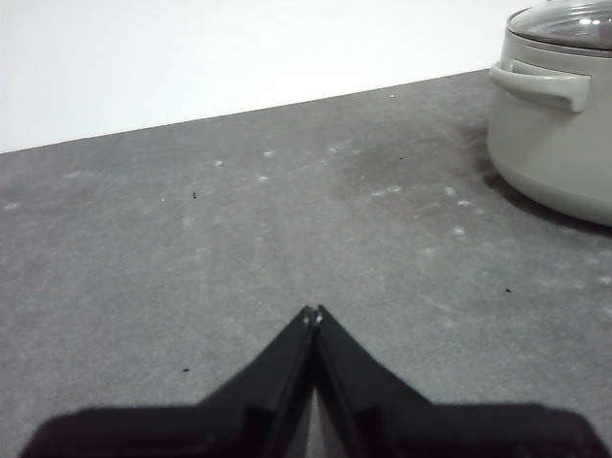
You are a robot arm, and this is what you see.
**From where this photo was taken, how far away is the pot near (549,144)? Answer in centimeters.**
32.6 cm

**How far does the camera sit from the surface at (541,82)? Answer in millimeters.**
291 mm

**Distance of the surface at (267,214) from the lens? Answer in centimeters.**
42.5 cm

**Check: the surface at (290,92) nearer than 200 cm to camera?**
yes

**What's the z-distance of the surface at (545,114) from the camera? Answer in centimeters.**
31.9 cm

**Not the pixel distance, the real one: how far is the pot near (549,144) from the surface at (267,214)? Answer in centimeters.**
24.4 cm

